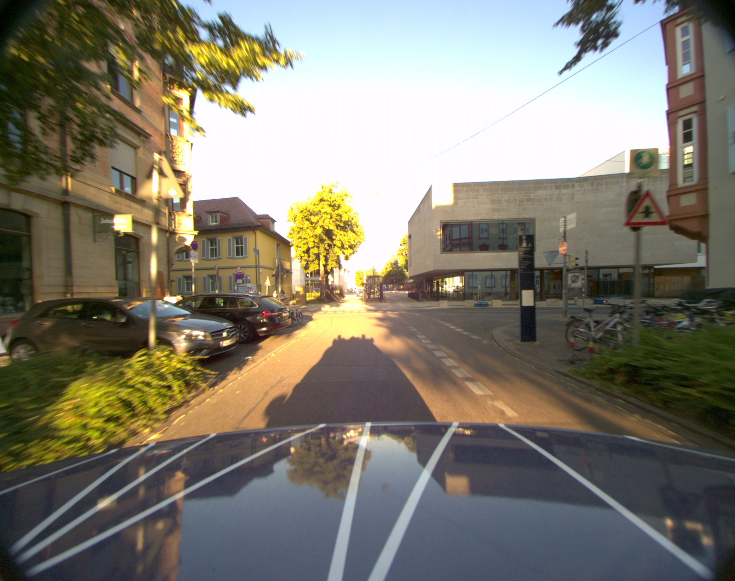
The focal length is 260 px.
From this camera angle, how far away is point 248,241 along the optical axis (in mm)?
25714

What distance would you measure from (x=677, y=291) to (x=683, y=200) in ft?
78.4

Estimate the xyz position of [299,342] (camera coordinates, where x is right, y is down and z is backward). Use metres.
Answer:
(-2.29, 1.61, -8.46)

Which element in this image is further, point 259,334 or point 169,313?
point 259,334

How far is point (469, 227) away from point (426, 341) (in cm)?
3006

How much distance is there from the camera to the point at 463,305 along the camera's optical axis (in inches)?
860

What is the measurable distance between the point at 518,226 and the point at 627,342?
3603 centimetres

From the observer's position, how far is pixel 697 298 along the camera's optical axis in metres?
6.15

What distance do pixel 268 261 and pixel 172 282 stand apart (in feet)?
50.9

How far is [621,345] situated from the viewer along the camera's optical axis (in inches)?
189

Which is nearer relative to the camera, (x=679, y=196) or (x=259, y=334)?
(x=259, y=334)

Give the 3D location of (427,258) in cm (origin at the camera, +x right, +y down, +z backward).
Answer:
(563, -334, -2487)

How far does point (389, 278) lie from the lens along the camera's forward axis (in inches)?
2761

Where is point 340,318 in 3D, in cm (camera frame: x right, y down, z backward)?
(-168, 145, -1505)

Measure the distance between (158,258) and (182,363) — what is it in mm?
9683

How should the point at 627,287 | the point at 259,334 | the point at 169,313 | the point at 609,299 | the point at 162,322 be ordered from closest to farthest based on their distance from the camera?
the point at 162,322
the point at 169,313
the point at 259,334
the point at 609,299
the point at 627,287

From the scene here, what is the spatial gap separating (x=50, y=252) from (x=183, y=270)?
21.7m

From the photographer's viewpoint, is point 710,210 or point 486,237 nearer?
point 710,210

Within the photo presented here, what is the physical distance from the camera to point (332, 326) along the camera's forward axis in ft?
39.0

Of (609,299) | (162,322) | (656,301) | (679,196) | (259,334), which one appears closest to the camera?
(162,322)

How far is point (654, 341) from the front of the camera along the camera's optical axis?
3.80 metres

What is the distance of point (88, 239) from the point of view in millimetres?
8824

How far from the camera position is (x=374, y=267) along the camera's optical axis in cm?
3224
